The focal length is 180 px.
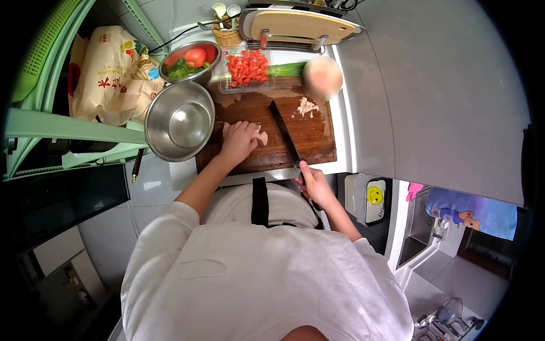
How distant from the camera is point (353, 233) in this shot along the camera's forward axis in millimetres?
355

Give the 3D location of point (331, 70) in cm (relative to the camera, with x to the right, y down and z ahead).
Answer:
(21.0, -33.1, 49.3)

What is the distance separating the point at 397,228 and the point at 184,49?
1.12 metres

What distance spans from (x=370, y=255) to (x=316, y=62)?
0.59 metres

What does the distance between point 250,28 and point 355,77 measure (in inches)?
15.13

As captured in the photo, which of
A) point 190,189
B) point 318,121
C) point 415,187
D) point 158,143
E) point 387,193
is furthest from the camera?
point 387,193

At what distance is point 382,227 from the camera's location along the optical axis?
72.4 centimetres

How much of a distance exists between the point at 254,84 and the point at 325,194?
0.37 meters

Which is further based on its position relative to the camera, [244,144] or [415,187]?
[415,187]

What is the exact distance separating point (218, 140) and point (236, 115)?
0.09 metres

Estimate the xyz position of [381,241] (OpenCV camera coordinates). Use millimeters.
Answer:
(578, 372, 708)

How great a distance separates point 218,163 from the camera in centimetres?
39.4

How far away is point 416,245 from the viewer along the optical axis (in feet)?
2.82

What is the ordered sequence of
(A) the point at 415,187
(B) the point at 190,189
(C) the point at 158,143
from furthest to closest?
(A) the point at 415,187
(C) the point at 158,143
(B) the point at 190,189

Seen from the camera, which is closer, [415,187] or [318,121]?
[318,121]

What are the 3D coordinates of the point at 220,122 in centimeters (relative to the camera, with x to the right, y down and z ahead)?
(-14.4, -13.6, 48.6)

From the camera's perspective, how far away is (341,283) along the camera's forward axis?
0.16m

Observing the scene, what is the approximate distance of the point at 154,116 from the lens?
1.259 ft

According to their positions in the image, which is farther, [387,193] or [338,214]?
[387,193]

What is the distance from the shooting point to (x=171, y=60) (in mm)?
396

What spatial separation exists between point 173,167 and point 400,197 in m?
0.92

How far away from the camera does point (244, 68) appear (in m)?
0.46

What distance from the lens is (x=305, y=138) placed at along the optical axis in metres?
0.52
